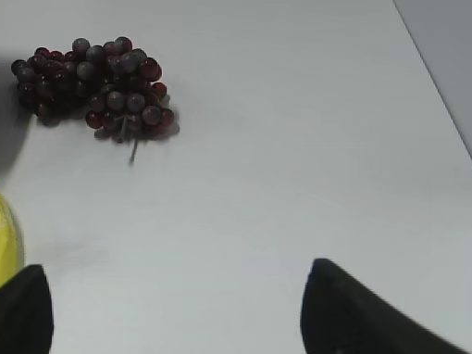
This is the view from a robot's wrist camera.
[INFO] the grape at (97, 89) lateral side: left
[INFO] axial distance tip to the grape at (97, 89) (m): 0.362
